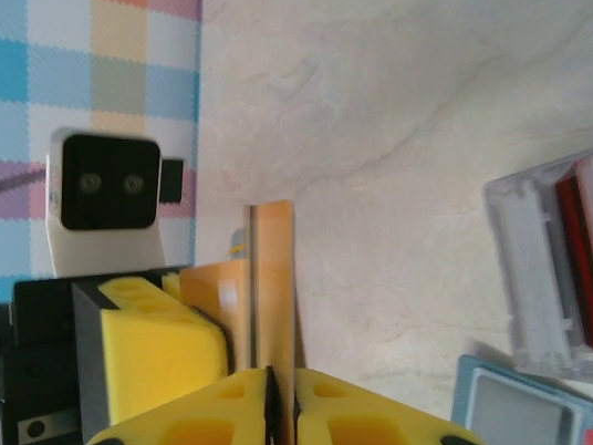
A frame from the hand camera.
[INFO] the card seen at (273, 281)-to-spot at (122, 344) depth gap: 0.04 m
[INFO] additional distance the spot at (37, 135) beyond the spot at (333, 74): 0.22 m
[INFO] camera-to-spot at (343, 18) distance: 0.42 m
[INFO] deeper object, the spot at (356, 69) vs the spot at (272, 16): The spot at (272, 16)
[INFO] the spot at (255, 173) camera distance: 0.56 m
